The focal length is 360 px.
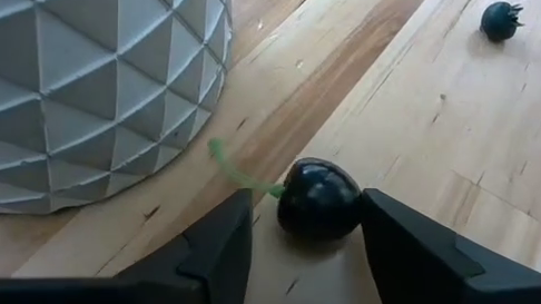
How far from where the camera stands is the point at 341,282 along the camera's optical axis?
106mm

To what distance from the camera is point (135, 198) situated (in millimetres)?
120

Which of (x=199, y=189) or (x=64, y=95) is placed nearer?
(x=64, y=95)

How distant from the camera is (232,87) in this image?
142 mm

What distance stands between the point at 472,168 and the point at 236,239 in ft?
0.30

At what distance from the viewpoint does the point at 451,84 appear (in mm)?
143

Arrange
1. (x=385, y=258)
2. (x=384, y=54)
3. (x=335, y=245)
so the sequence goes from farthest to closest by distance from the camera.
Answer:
1. (x=384, y=54)
2. (x=335, y=245)
3. (x=385, y=258)

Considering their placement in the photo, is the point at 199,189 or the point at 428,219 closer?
the point at 428,219

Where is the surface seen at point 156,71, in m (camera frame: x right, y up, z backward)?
(-0.028, 0.020, -0.090)

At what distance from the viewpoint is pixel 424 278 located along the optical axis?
7.1 centimetres

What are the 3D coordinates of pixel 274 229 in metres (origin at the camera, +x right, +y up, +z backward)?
(0.001, -0.025, -0.114)

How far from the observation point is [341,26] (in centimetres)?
15.9

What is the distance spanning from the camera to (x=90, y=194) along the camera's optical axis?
0.359ft

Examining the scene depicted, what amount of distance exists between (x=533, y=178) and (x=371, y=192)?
0.213 feet

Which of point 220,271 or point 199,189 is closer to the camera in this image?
point 220,271

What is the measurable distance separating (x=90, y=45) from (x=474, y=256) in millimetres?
84

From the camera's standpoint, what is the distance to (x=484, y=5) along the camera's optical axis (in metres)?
0.17

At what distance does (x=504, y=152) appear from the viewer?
127 mm

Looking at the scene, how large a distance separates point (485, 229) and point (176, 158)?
10.5 centimetres

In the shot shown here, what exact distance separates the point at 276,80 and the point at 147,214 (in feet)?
0.23

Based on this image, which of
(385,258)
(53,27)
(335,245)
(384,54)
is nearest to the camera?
(53,27)

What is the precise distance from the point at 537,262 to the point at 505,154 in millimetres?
38

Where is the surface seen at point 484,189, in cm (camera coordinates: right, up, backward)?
(7.3, -1.3, -12.0)
